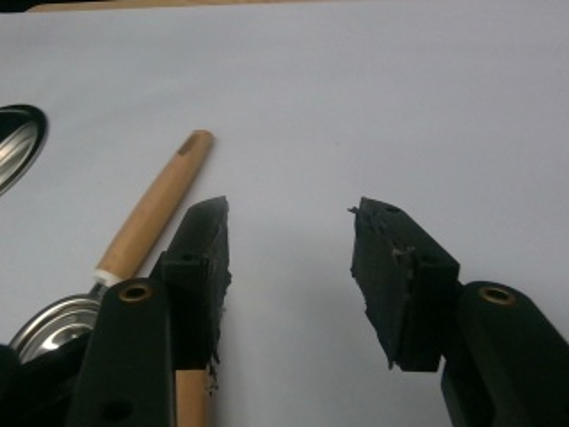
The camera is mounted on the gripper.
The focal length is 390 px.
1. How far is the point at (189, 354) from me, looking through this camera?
The point at (189, 354) lies at roughly 7.7 centimeters from the camera.
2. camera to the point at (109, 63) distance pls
The point at (109, 63) is at a depth of 37.7 centimeters.
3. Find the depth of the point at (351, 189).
The distance from the camera to the point at (351, 189) is 22.8 centimeters.
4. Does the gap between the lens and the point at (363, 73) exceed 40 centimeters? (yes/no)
no
